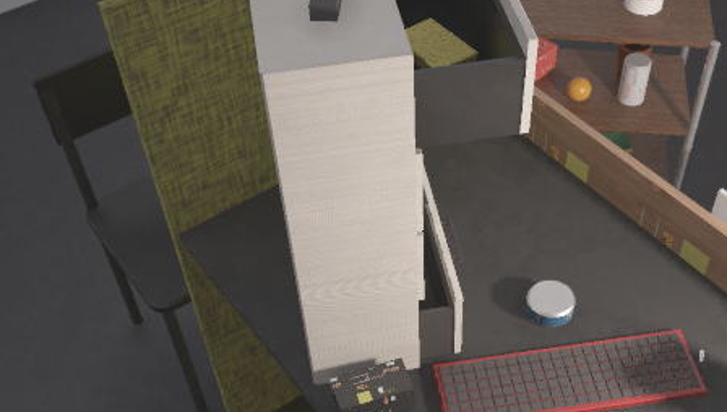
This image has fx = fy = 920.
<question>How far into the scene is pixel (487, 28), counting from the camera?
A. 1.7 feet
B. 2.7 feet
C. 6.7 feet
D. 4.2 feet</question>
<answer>D.</answer>
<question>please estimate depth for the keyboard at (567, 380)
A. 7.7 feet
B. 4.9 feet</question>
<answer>B.</answer>
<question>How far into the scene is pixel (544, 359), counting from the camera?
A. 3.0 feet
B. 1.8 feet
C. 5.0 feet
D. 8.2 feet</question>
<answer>C.</answer>
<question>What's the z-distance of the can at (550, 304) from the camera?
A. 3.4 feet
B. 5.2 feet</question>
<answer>B.</answer>
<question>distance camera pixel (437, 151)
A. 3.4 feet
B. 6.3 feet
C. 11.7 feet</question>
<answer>B.</answer>
